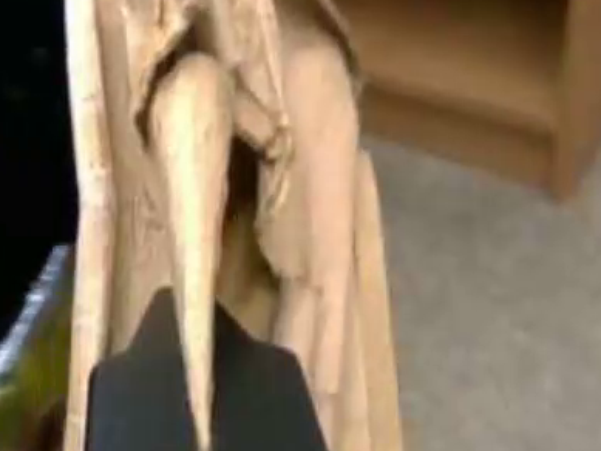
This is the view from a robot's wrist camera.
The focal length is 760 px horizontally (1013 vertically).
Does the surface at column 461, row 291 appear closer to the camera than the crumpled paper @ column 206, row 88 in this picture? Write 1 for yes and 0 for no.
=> 0
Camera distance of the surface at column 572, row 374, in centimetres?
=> 65.4 cm
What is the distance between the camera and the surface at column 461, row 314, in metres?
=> 0.704 m
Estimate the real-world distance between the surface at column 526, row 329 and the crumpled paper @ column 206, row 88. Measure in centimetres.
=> 59.7 cm
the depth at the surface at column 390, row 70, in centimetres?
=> 85.6 cm
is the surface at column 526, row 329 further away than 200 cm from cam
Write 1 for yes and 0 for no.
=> 0
